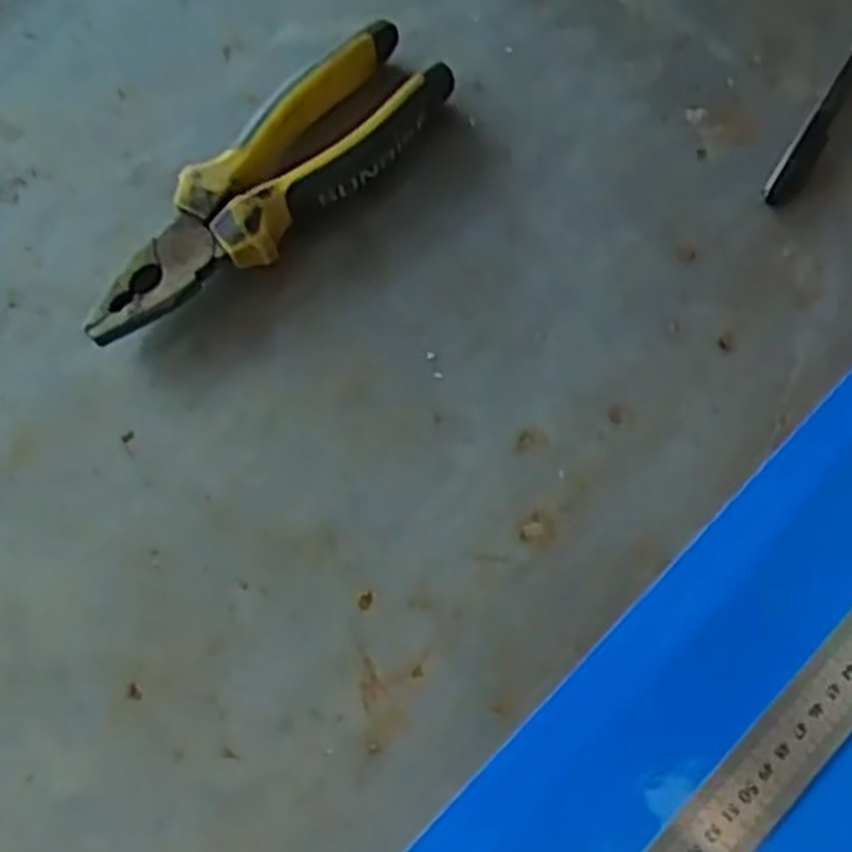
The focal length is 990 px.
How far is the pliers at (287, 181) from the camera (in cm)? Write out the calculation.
Edges: (92, 342), (436, 64)
True span across the view ≈ 19.3 cm
Span in the image = √((436 - 92)² + (342 - 64)²) = 442 px
Depth = focal length · true span / span in the image = 990 · 19.3 / 442 = 43.2 cm
